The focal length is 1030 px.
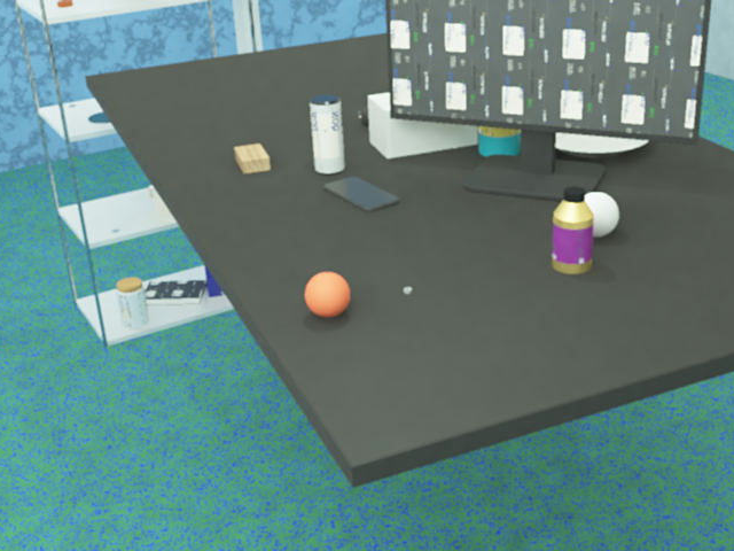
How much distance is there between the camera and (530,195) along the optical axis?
5.583 ft

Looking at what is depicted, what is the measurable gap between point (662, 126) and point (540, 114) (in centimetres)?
20.0

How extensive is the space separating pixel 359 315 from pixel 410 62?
1.921 feet

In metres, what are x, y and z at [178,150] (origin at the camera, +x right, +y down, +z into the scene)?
(-0.365, -0.241, 2.009)

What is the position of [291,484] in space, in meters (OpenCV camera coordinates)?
(-0.168, 0.469, 2.317)

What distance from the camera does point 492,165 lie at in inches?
71.78

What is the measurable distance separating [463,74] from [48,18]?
1.254 m

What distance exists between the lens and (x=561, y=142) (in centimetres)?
193.1

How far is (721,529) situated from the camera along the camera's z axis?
6.912 ft

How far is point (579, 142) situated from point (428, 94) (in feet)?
1.084

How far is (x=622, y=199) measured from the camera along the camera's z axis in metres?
1.684

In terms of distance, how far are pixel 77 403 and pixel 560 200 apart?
1515mm

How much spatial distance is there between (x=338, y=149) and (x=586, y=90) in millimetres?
445

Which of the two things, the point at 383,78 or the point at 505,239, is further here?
the point at 383,78

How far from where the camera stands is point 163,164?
1942mm

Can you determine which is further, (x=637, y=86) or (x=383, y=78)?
(x=383, y=78)

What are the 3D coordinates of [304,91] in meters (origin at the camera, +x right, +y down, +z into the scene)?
(-0.141, -0.416, 2.338)

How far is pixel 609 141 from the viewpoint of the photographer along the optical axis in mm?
1924

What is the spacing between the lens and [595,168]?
1788 mm

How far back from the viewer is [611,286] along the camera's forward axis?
4.625 ft
